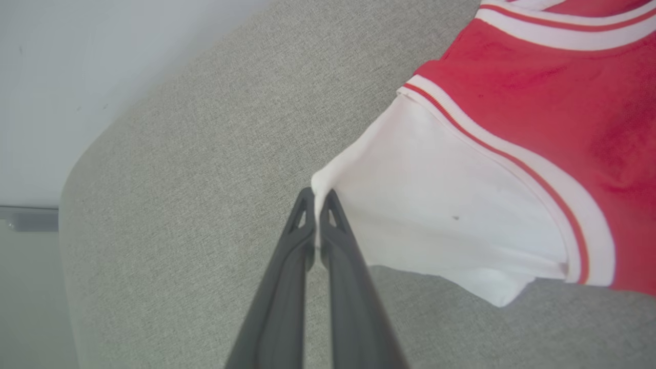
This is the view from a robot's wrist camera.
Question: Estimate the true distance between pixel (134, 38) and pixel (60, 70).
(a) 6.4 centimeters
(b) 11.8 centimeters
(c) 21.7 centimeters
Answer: b

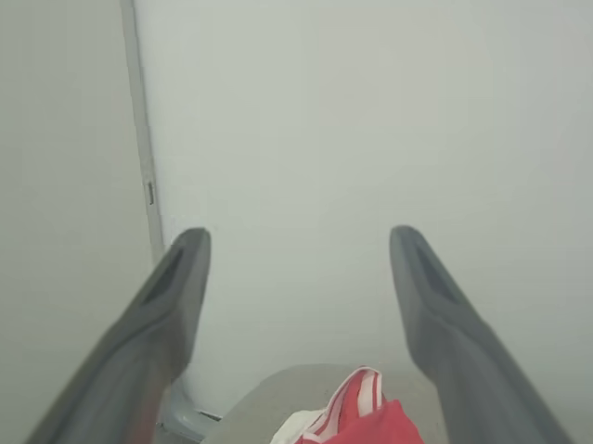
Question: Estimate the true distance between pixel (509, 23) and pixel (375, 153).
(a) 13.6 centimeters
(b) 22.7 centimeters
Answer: b

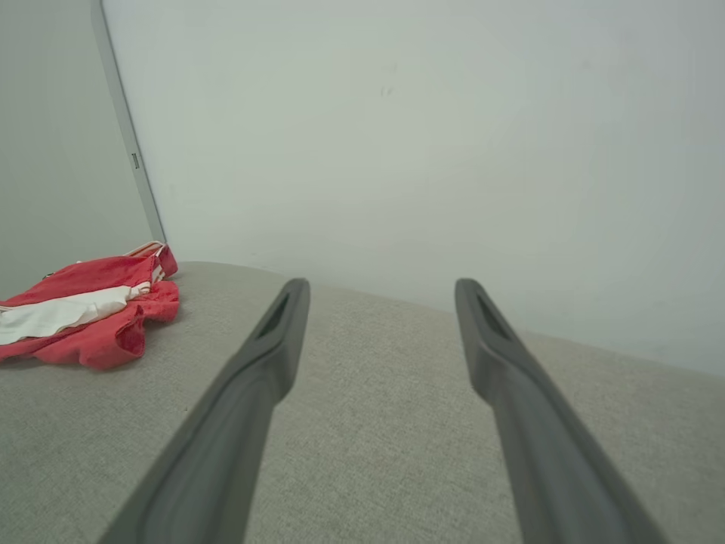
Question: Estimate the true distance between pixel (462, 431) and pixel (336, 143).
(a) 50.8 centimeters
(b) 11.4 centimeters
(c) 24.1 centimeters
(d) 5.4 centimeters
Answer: a

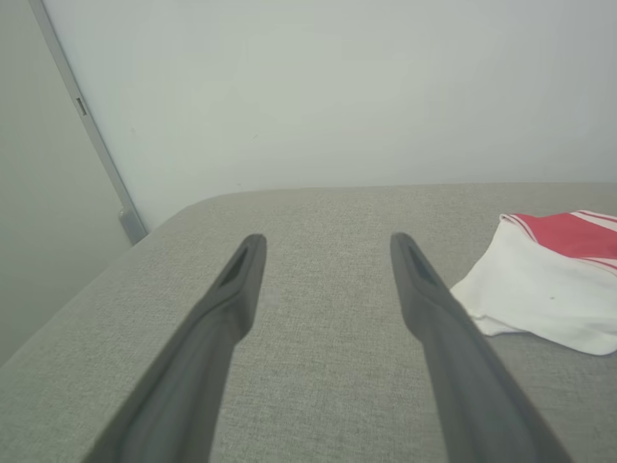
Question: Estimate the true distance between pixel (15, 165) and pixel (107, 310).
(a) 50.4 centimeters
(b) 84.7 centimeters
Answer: a

